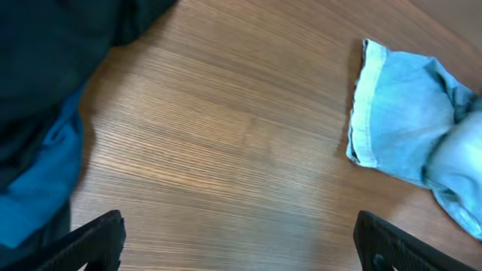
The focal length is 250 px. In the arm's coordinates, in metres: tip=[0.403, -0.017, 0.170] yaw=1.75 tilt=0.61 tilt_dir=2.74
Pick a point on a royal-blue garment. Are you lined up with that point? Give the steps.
Royal-blue garment: at (35, 195)
Where the gripper would land if lowered straight down: (180, 174)
Offset right in the image ≈ -0.118 m
Offset up in the image ≈ -0.010 m
Image right, in the arm's axes = (cos(yaw), sin(yaw)) = (cos(1.75), sin(1.75)) = (-0.178, 0.984)
Image up, in the arm's axes = (-sin(yaw), cos(yaw)) = (-0.984, -0.178)
Move = offset right × image right + offset up × image up = -0.118 × (-0.178, 0.984) + (-0.010) × (-0.984, -0.178) = (0.031, -0.114) m
Target = tip + move = (0.403, -0.017) + (0.031, -0.114) = (0.434, -0.131) m
Length of the move = √(0.031² + (-0.114)²) = 0.118 m
Lined up (within 0.02 m)? 0.118 ≥ 0.02, so no
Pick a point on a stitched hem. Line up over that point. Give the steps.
Stitched hem: at (360, 155)
Where the gripper would land if lowered straight down: (180, 174)
Offset right in the image ≈ 0.253 m
Offset up in the image ≈ 0.020 m
Image right, in the arm's axes = (cos(yaw), sin(yaw)) = (cos(1.75), sin(1.75)) = (-0.178, 0.984)
Image up, in the arm's axes = (-sin(yaw), cos(yaw)) = (-0.984, -0.178)
Move = offset right × image right + offset up × image up = 0.253 × (-0.178, 0.984) + 0.020 × (-0.984, -0.178) = (-0.065, 0.245) m
Target = tip + move = (0.403, -0.017) + (-0.065, 0.245) = (0.338, 0.228) m
Length of the move = √((-0.065)² + 0.245²) = 0.253 m
Lined up to begin with (within 0.02 m)? 0.253 ≥ 0.02, so no
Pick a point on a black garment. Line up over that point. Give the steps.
Black garment: at (59, 33)
Where the gripper would land if lowered straight down: (180, 174)
Offset right in the image ≈ -0.098 m
Offset up in the image ≈ 0.112 m
Image right, in the arm's axes = (cos(yaw), sin(yaw)) = (cos(1.75), sin(1.75)) = (-0.178, 0.984)
Image up, in the arm's axes = (-sin(yaw), cos(yaw)) = (-0.984, -0.178)
Move = offset right × image right + offset up × image up = -0.098 × (-0.178, 0.984) + 0.112 × (-0.984, -0.178) = (-0.093, -0.116) m
Target = tip + move = (0.403, -0.017) + (-0.093, -0.116) = (0.310, -0.133) m
Length of the move = √((-0.093)² + (-0.116)²) = 0.149 m
Lined up to begin with (within 0.02 m)? 0.149 ≥ 0.02, so no
